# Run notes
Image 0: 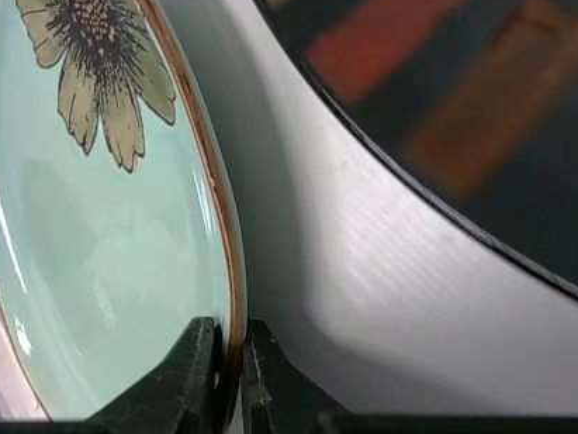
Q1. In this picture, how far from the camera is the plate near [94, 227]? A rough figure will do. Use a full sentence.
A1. The plate near [94, 227] appears at a camera distance of 200 millimeters.

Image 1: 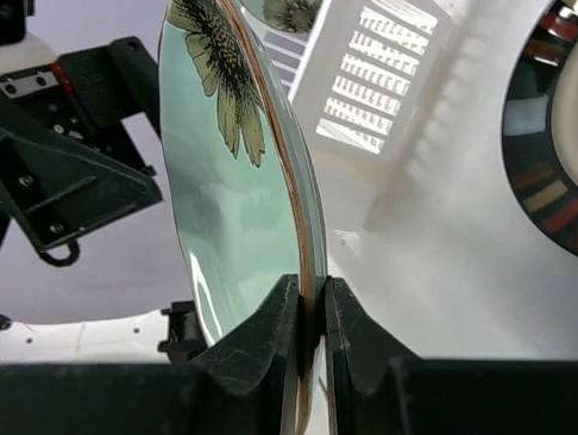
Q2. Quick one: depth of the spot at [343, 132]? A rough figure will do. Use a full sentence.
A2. Seen from the camera, the spot at [343, 132] lies at a depth of 430 millimeters.

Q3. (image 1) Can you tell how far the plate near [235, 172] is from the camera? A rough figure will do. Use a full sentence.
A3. The plate near [235, 172] lies at roughly 204 millimeters from the camera.

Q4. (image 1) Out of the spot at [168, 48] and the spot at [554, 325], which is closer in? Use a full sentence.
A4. From the camera's viewpoint, the closer of the spot at [168, 48] and the spot at [554, 325] is the spot at [168, 48].

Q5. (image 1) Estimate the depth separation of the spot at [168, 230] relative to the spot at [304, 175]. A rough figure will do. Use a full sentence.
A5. With the spot at [304, 175] set to zero depth, the spot at [168, 230] sits at 686 millimeters.

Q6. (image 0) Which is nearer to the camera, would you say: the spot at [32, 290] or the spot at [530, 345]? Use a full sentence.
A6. Of the spot at [32, 290] and the spot at [530, 345], the shallower in depth is the spot at [530, 345].

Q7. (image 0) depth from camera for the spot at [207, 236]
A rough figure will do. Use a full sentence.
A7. The spot at [207, 236] sits 149 millimeters from the camera.

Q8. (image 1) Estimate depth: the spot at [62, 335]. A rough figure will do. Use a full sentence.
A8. Measured from the camera, the spot at [62, 335] is 540 millimeters away.

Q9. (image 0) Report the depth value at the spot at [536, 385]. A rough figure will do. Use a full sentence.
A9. The depth of the spot at [536, 385] is 99 millimeters.

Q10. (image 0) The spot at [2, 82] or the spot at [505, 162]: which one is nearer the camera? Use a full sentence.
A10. From the camera's viewpoint, the closer of the spot at [2, 82] and the spot at [505, 162] is the spot at [505, 162].

